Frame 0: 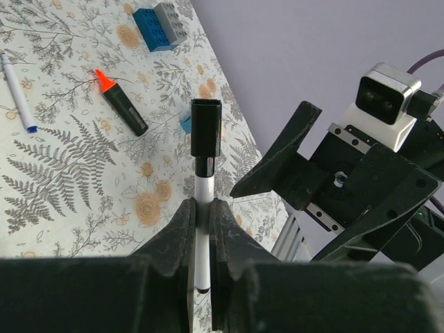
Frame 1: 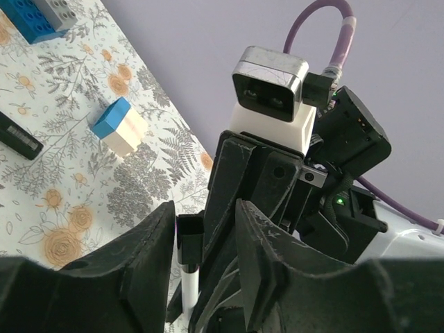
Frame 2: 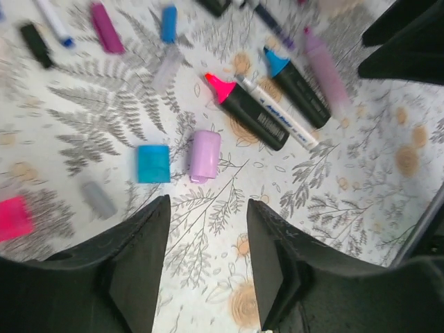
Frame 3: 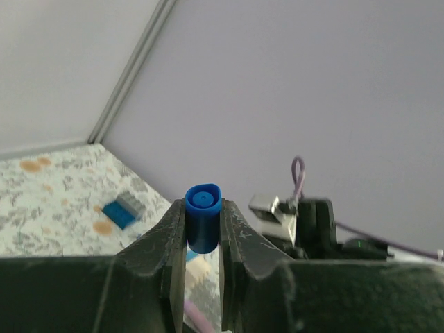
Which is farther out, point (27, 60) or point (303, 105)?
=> point (303, 105)
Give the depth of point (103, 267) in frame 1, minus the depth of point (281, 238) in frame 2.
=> -2.7 cm
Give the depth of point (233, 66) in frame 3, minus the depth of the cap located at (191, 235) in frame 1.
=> 59.3 cm
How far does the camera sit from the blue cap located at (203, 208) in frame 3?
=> 12.1 cm
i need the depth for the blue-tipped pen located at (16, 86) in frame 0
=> 29.2 cm
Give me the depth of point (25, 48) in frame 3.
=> 49.5 cm
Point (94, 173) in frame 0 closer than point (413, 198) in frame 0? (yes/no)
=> no
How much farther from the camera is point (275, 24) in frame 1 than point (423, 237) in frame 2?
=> 14.9 cm
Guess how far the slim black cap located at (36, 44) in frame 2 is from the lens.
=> 21.5 cm
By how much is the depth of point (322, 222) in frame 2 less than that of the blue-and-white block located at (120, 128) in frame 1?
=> 9.4 cm
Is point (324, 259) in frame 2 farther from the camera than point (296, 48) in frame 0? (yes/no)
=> no
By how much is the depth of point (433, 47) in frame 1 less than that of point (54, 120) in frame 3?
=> 18.4 cm
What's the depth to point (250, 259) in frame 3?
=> 7.6 cm
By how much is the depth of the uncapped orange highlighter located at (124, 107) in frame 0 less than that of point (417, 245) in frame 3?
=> 29.6 cm
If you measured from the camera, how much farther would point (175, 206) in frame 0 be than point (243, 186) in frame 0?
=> 16.4 cm
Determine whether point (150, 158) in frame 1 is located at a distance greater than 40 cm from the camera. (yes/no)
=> yes
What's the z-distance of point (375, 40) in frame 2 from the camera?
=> 28.7 cm
